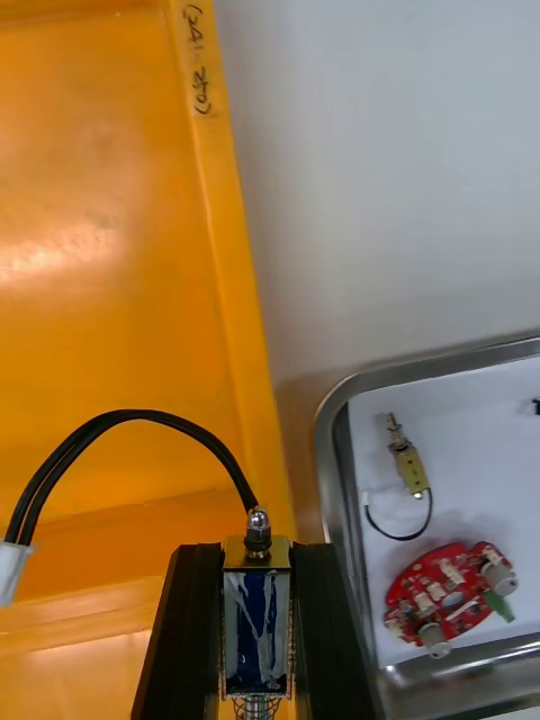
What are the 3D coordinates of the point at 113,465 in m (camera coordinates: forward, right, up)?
(0.268, -0.089, -0.071)

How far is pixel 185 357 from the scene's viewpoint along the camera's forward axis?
25.7cm

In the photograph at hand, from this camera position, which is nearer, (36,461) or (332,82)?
(332,82)

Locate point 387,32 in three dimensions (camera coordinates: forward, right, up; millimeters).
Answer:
(232, 68, 168)

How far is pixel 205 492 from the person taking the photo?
0.27 m

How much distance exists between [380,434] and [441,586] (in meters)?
0.11

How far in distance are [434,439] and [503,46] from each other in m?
0.23

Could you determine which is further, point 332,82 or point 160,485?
point 160,485

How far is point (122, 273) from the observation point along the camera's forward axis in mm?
245

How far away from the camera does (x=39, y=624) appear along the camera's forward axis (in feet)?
0.70

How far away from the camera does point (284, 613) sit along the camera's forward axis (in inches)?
3.56

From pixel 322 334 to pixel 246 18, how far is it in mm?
172

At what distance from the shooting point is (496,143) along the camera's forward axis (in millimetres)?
248

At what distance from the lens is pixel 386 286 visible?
260mm

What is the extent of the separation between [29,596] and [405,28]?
348mm

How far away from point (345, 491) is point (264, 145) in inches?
8.20

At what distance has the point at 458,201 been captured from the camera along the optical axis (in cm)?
25.3

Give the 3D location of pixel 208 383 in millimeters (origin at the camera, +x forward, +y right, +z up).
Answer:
(262, -30, -20)

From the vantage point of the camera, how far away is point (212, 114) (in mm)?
171

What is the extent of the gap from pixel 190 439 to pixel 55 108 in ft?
0.64
